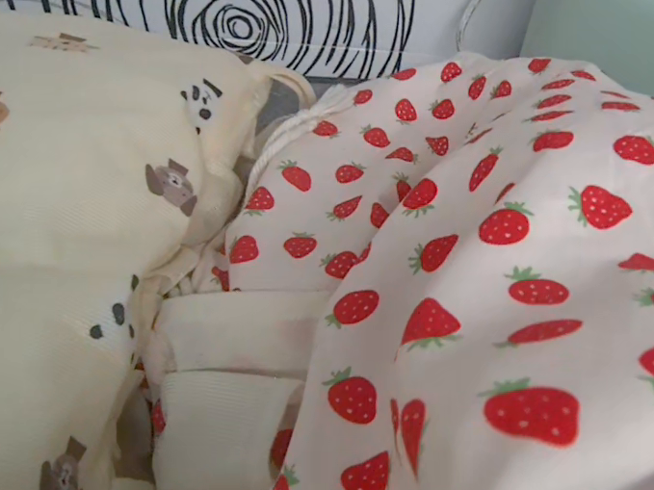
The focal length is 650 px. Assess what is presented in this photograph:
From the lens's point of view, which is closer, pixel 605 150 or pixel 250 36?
pixel 605 150

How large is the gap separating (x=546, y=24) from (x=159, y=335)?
14.44 inches

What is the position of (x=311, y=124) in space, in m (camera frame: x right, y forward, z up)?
(-0.005, 0.366, 0.063)

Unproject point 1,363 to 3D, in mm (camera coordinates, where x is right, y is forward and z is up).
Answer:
(-102, 248, -35)

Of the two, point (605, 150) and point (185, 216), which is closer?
point (605, 150)

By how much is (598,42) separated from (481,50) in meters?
0.15

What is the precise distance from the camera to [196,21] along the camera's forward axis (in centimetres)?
55.2

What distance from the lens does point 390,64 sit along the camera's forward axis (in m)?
0.59

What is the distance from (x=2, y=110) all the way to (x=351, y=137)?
0.505 ft

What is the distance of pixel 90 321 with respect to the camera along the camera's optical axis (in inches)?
10.65

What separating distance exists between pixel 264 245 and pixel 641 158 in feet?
0.61

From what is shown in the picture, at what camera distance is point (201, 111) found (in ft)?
1.19

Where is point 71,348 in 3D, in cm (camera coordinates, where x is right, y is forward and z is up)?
(-8.6, 26.1, -3.3)

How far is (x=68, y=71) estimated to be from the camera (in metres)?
0.35

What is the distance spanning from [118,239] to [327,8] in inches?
12.90

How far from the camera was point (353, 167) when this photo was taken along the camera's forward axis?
0.34 m

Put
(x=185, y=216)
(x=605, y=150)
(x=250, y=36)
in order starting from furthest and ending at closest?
(x=250, y=36), (x=185, y=216), (x=605, y=150)

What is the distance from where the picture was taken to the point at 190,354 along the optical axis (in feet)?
0.93

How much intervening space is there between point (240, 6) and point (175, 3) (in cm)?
4.8

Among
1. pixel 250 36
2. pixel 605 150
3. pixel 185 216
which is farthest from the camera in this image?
pixel 250 36

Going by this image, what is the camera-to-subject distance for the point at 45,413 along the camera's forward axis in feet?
0.80

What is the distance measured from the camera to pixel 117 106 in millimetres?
337
